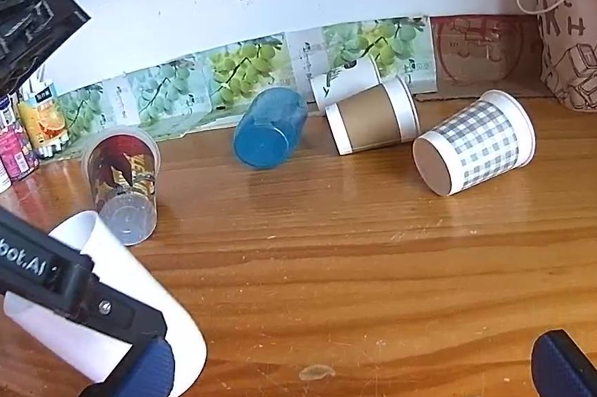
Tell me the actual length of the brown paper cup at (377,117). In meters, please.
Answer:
approximately 0.084 meters
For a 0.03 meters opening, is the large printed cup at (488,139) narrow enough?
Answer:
no
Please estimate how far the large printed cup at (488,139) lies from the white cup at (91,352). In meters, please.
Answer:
approximately 0.293 meters
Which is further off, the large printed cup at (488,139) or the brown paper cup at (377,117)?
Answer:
the brown paper cup
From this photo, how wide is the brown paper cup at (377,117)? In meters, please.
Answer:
approximately 0.058 meters
